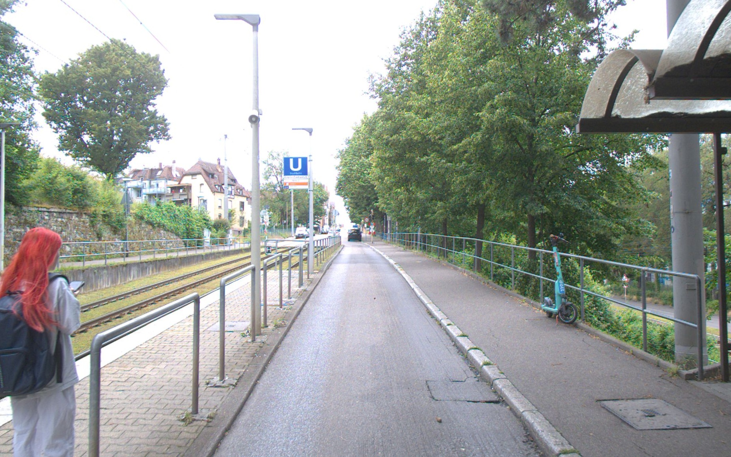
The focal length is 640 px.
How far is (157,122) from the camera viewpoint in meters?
47.7

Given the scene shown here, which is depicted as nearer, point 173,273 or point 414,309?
point 414,309

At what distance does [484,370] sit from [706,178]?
3733mm

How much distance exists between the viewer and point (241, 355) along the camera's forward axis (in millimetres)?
7382

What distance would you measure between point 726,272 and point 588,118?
1.88m

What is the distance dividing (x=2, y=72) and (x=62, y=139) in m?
25.7

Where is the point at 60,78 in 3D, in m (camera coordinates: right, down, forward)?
(-20.79, -9.73, 43.67)

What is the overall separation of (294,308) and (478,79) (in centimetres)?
636

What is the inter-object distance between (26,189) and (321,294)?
15858 millimetres

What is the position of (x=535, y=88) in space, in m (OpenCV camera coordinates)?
(3.74, -2.91, 13.93)

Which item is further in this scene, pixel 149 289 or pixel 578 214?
pixel 149 289

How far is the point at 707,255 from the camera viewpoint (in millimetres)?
7762

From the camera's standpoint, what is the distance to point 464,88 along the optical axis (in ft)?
47.0

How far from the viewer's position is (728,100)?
4.38 meters

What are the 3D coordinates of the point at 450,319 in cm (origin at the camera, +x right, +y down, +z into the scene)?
(136, 139, 1022)

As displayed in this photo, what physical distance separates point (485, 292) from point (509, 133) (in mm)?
3212

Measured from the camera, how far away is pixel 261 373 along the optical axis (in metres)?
6.64

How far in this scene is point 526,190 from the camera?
45.7 ft

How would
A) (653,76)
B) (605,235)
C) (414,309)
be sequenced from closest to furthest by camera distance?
(653,76) < (414,309) < (605,235)

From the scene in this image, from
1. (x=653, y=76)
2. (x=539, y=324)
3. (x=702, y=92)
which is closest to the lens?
(x=702, y=92)

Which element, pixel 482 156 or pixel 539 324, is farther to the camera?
pixel 482 156

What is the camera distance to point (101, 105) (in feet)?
151

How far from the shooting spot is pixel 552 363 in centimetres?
689
